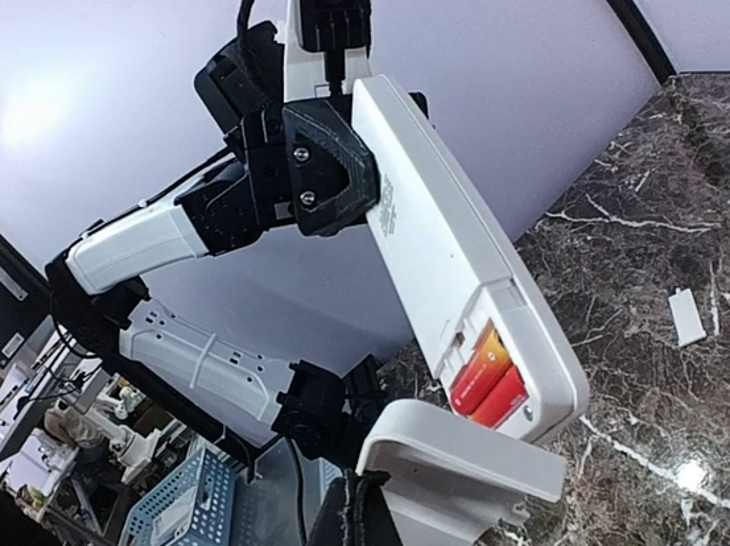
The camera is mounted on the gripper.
I want to know how far the spot at pixel (8, 367) is from the camera.

0.66m

For this image, determine the depth of the spot at pixel (474, 202).

0.12m

How far into the scene is the spot at pixel (702, 294), counting from the camera?

0.33m

distance from camera to the spot at pixel (473, 298)?

0.11m

